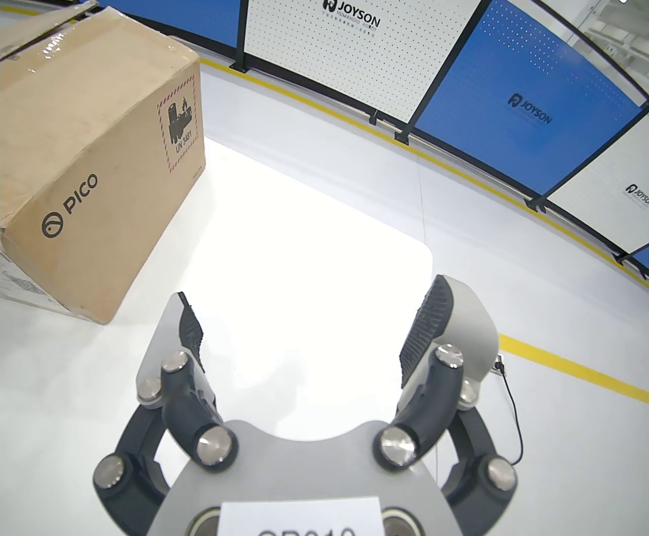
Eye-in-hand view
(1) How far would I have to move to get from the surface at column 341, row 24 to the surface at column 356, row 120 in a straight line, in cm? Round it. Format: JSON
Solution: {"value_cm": 66}
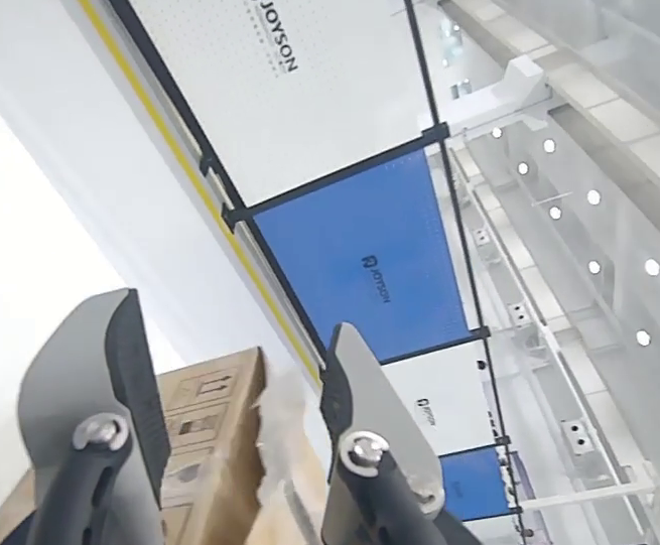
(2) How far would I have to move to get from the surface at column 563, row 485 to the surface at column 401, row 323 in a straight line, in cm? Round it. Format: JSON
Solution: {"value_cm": 545}
